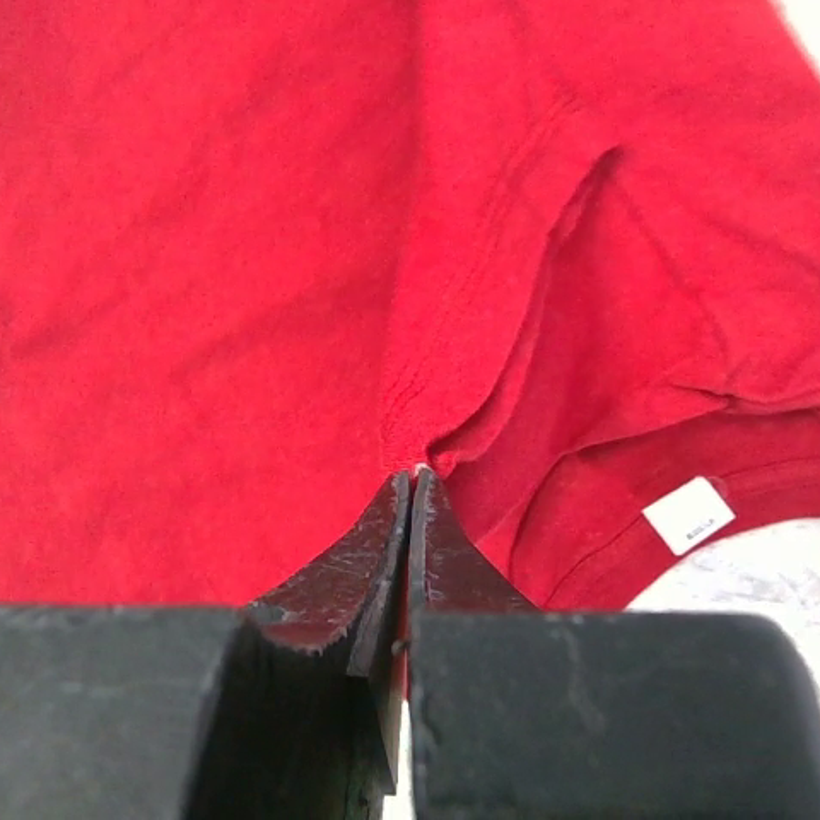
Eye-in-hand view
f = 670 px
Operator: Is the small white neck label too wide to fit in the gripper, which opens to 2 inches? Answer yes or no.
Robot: No.
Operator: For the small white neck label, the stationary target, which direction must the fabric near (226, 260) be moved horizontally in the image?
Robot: Right.
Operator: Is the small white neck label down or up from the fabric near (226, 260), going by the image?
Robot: Down.
